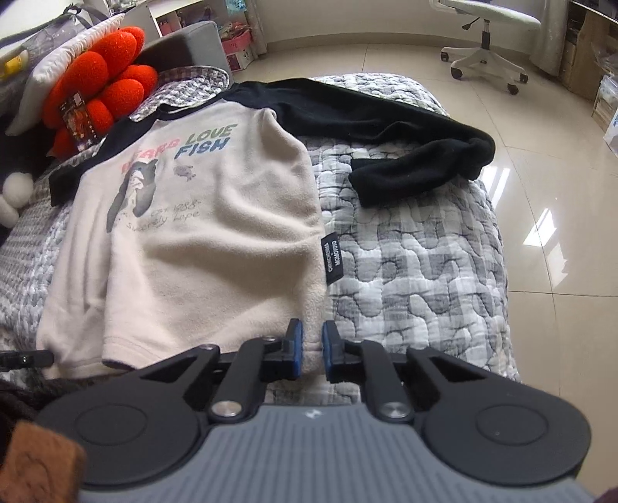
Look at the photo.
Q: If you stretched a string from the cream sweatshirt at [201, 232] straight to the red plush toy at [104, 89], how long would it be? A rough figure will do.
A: 699 mm
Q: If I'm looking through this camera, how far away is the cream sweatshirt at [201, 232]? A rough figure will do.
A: 200 mm
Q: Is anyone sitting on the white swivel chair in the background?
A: No, it's empty
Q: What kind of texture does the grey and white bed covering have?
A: Quilted, puffy patches
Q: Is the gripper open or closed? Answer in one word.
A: Closed
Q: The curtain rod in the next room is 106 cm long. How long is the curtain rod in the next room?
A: 106 cm
